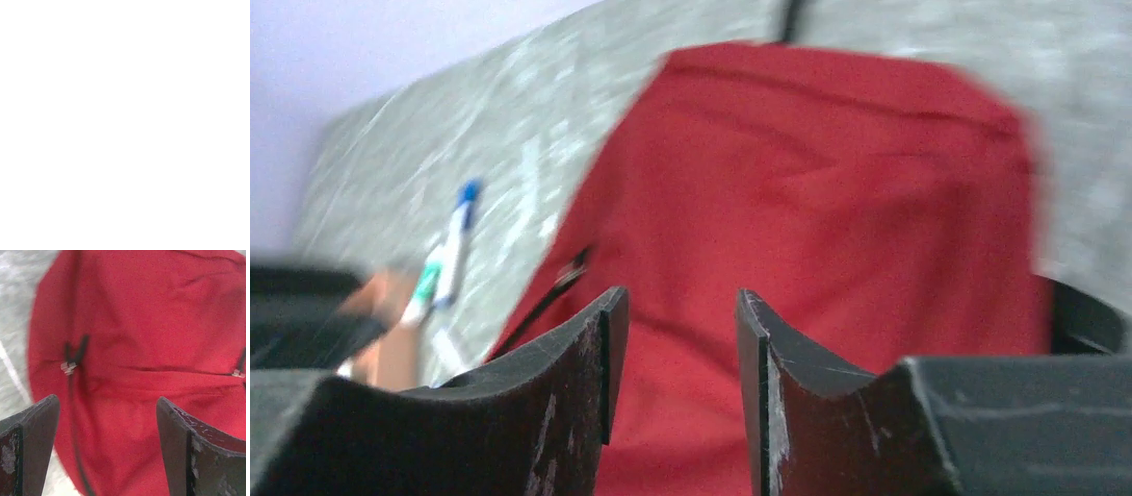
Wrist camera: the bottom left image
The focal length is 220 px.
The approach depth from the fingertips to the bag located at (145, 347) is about 131 mm.
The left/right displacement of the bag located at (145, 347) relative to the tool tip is 44 mm to the right.
